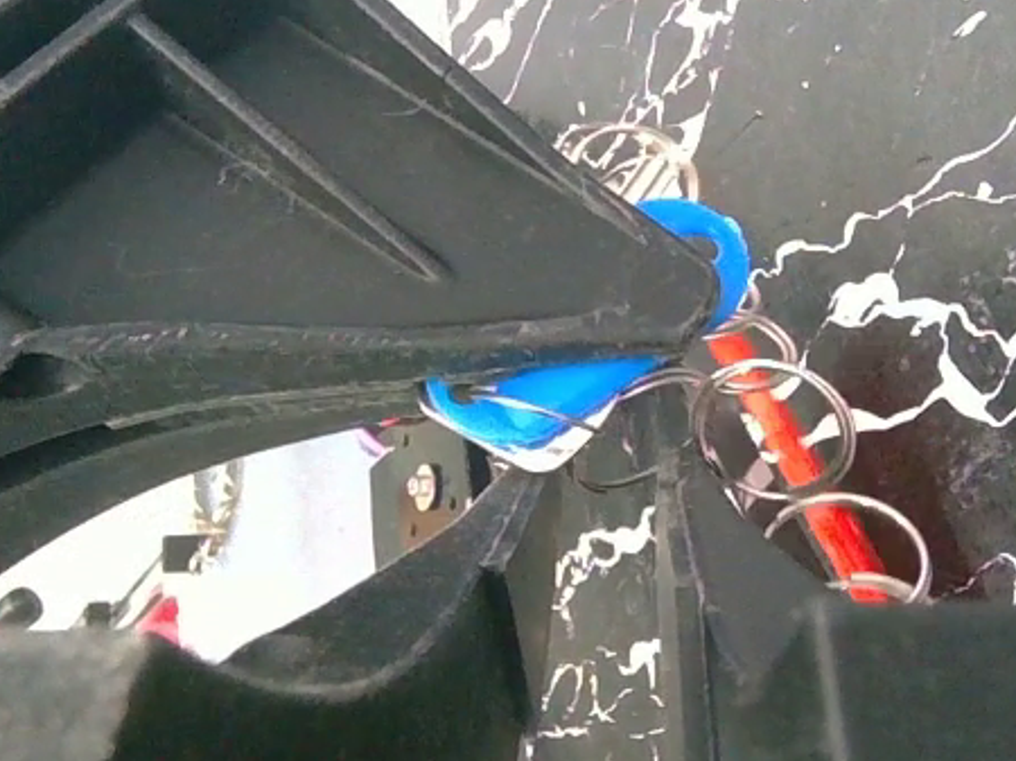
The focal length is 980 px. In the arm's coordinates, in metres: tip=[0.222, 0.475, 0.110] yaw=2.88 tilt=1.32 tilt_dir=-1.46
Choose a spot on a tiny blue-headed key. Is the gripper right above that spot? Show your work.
Tiny blue-headed key: at (509, 414)
Spot straight below the gripper: (602, 466)
Offset right in the image ≈ 0.016 m, after correcting for the viewing angle (in raw pixels, the point is left of the landing spot)
Offset up in the image ≈ 0.003 m
Image right, in the arm's axes = (cos(yaw), sin(yaw)) = (cos(2.88), sin(2.88)) = (-0.966, 0.259)
Image up, in the arm's axes = (-sin(yaw), cos(yaw)) = (-0.259, -0.966)
Move = offset right * image right + offset up * image up = 0.016 * (-0.966, 0.259) + 0.003 * (-0.259, -0.966) = (-0.016, 0.001) m
New position = tip + move = (0.222, 0.475) + (-0.016, 0.001) = (0.206, 0.476) m
Length of the move = sqrt((-0.016)^2 + 0.001^2) = 0.016 m
Lined up (within 0.02 m)? 0.016 < 0.02, so yes
